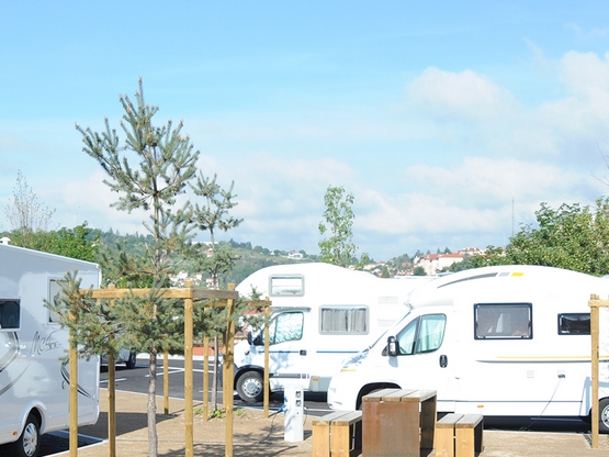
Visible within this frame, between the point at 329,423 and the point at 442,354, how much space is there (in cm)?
463

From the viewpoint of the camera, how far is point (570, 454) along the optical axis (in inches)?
572

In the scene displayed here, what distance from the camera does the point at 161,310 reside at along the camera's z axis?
1060 cm

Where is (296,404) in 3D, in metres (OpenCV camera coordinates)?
(-0.12, 2.74, 15.57)

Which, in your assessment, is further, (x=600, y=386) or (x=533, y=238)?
(x=533, y=238)

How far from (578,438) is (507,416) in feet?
6.50

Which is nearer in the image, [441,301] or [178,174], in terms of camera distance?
[178,174]

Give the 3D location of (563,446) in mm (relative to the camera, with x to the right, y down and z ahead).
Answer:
(3849, 3273, 15431)

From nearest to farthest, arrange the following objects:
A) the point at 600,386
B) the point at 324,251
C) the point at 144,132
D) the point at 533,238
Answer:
the point at 144,132 < the point at 600,386 < the point at 324,251 < the point at 533,238

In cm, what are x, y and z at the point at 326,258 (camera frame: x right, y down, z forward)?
(82, 119, 3945)

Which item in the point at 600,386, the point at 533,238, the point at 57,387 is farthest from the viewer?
the point at 533,238

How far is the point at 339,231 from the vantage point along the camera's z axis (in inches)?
1551

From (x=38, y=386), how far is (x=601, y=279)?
1005 cm

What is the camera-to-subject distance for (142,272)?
10912 millimetres

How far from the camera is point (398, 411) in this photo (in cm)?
1342

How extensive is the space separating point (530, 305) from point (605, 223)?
21.6 metres

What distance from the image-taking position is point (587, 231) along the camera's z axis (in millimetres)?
45157

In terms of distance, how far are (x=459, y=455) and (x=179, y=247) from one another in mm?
4792

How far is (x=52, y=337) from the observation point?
14.1 metres

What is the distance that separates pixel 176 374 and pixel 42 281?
71.1 ft

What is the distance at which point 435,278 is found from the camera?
1984 cm

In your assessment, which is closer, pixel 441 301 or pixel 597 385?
pixel 597 385

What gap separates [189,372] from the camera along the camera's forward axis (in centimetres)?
1025
